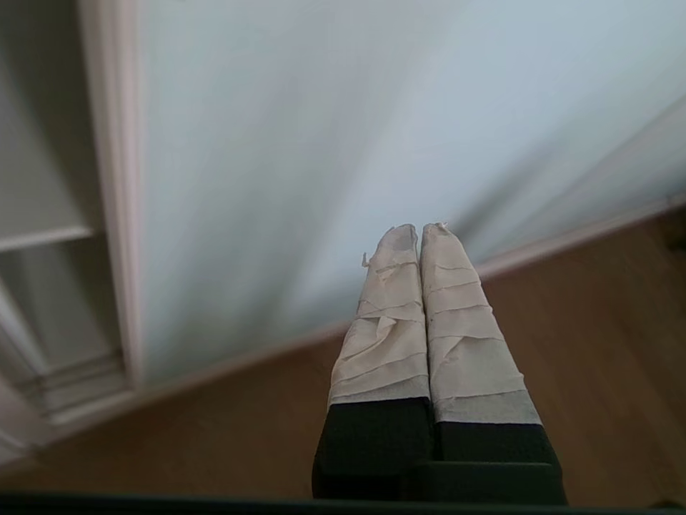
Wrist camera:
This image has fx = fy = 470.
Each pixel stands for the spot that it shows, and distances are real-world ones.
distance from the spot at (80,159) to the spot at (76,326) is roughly 47.7 centimetres
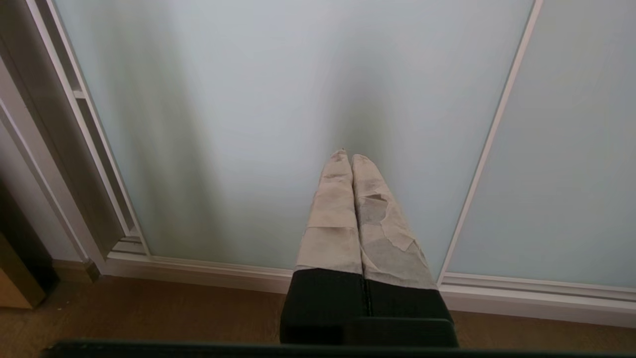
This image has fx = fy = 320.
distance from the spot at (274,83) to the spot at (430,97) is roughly 28.4 centimetres
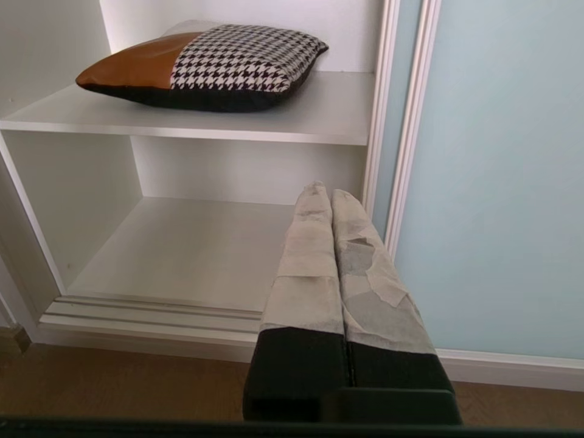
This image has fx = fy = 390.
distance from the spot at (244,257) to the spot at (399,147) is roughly 65.1 centimetres
